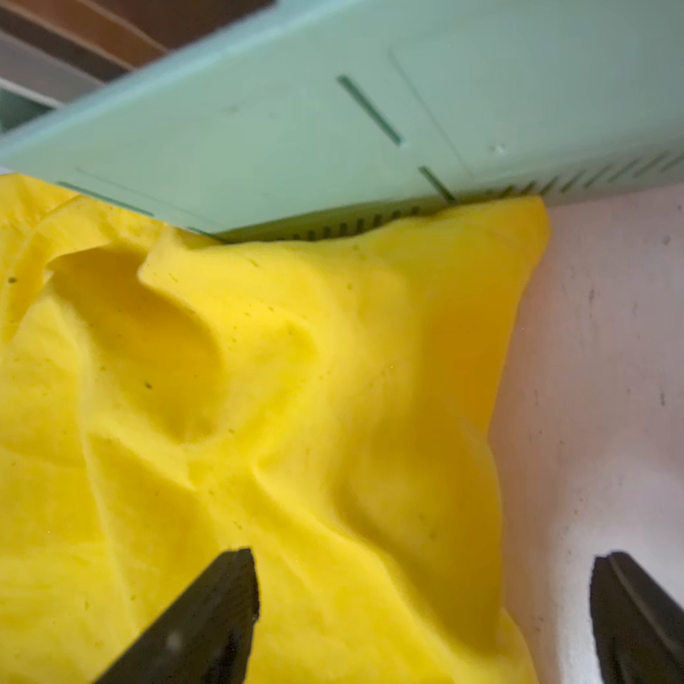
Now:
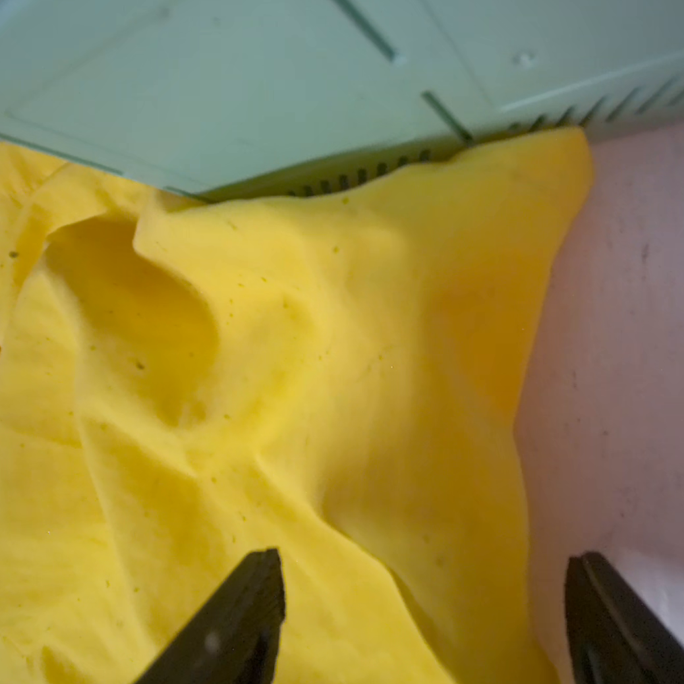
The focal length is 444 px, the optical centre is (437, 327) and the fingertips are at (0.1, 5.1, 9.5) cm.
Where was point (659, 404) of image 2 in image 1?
[604, 418]
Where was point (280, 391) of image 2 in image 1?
[281, 407]
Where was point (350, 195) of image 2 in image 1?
[358, 242]
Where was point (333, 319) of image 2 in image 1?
[339, 345]
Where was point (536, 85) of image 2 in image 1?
[506, 166]
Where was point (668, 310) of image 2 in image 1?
[610, 341]
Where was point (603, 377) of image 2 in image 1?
[559, 395]
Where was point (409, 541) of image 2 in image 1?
[403, 541]
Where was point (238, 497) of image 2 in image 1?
[234, 508]
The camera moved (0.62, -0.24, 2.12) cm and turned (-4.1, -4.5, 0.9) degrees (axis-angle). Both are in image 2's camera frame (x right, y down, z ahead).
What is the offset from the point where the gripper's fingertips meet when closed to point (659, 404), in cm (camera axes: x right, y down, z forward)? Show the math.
Match in image 1: (604, 418)
Lens distortion: small, but non-square pixels can throw off triangulation
Estimated depth ≈ 10.4 cm
Right of the camera = (x - centre x) · depth / focal length = (659 - 437) · 10.4 / 444 = 5.2 cm
Down from the camera = (y - centre y) · depth / focal length = (404 - 327) · 10.4 / 444 = 1.8 cm
From the fingertips = (right, down, depth) - fingertips = (5.2, 1.8, 10.4) - (0.1, 5.1, 9.5) = (5.1, -3.3, 0.9) cm
Between the fingers? no
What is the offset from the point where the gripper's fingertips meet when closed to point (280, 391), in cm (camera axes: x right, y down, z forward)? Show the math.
Match in image 1: (281, 407)
Lens distortion: small
Corrected for the turn = (281, 407) rotated by (4.1, 4.5, -0.9) degrees = (322, 375)
Parallax in x = 322 - 280 = 42 px
Pixels from centre = 322 - 437 = -115 px
Depth = (focal length · move right - pixels from centre · move ahead) / parallax = (444 · 0.62 - (-115) · 2.12) / 42 = (275.28 - (-243.8)) / 42 = 519.08 / 42 = 12.4 cm
Right of the camera = (x - centre x) · depth / focal length = (280 - 437) · 12.4 / 444 = -4.4 cm
Down from the camera = (y - centre y) · depth / focal length = (391 - 327) · 12.4 / 444 = 1.8 cm
From the fingertips = (right, down, depth) - fingertips = (-4.4, 1.8, 12.4) - (0.1, 5.1, 9.5) = (-4.5, -3.3, 2.9) cm
Between the fingers? no
